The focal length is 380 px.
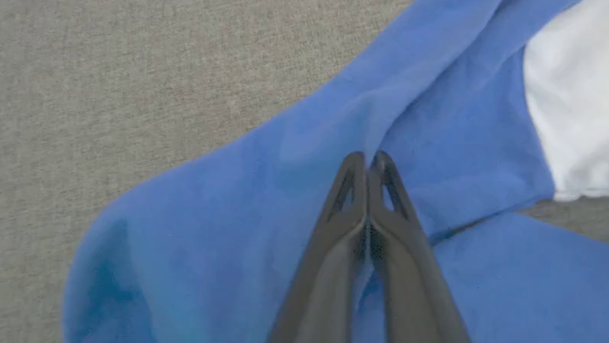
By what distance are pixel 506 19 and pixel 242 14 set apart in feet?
0.332

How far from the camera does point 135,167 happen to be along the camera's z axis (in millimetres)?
143

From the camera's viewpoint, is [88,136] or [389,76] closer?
[389,76]

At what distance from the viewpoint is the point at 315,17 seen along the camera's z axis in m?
0.142

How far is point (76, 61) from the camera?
0.531 feet

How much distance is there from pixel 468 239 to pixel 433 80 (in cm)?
5.1

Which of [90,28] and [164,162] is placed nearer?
[164,162]

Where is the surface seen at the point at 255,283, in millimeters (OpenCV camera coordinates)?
(-15, 35, 123)

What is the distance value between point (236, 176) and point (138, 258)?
39 mm

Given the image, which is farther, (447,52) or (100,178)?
(100,178)

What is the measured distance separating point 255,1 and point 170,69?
0.043m

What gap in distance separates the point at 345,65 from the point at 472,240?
0.243 feet

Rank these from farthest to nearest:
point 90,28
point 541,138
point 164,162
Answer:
point 90,28 > point 164,162 > point 541,138

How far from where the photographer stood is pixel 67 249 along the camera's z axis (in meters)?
0.142

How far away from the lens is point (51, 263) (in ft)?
0.466

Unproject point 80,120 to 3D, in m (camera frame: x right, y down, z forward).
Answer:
(-0.086, -0.020, 0.153)

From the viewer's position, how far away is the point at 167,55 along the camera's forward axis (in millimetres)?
152

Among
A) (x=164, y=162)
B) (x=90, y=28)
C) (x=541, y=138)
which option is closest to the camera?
(x=541, y=138)

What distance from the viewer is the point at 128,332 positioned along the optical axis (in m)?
0.131

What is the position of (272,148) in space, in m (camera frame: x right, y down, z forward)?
(-0.010, -0.008, 0.130)

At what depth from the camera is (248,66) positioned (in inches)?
5.61

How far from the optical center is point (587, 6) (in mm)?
117

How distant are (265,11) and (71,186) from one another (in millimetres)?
98
